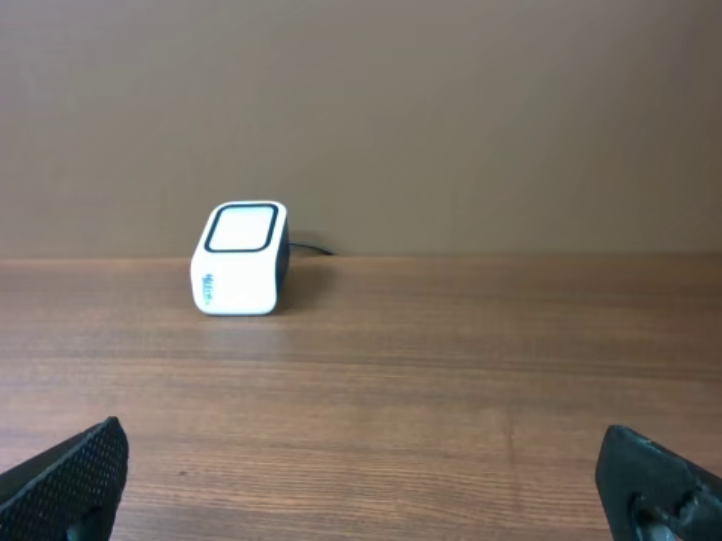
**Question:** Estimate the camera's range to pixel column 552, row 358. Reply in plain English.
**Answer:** 0.423 meters or so.

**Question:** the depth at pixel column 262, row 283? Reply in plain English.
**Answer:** It's 0.498 meters away.

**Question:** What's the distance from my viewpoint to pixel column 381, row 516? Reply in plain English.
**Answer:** The camera is 0.291 meters from pixel column 381, row 516.

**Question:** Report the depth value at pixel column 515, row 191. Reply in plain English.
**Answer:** Looks like 0.592 meters.

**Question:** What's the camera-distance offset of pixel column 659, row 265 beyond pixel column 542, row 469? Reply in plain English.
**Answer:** Estimated 0.262 meters.

